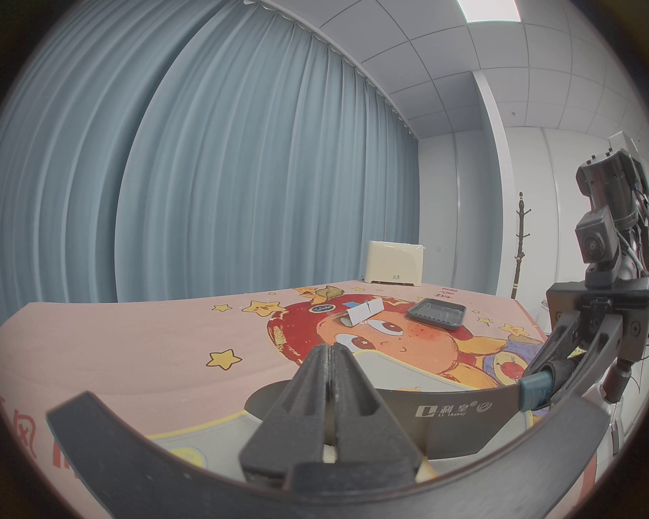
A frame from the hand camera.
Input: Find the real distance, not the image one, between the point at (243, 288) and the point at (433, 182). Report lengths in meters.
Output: 3.00 meters
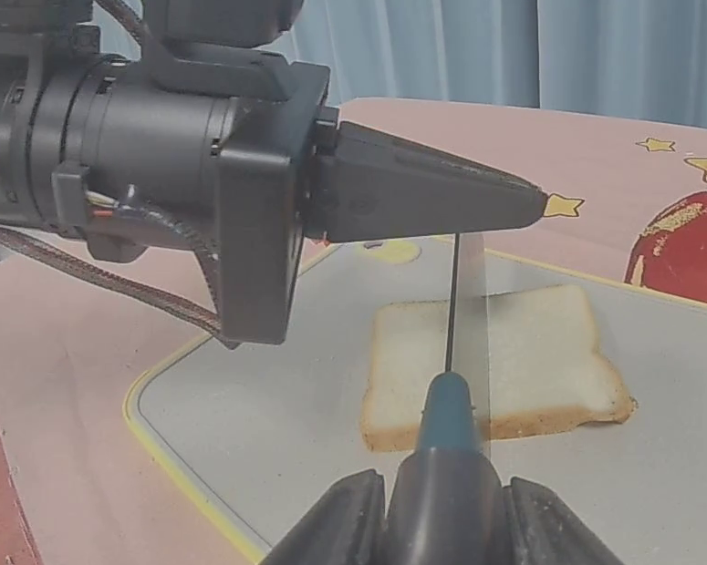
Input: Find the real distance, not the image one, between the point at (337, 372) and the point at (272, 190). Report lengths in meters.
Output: 0.14 meters
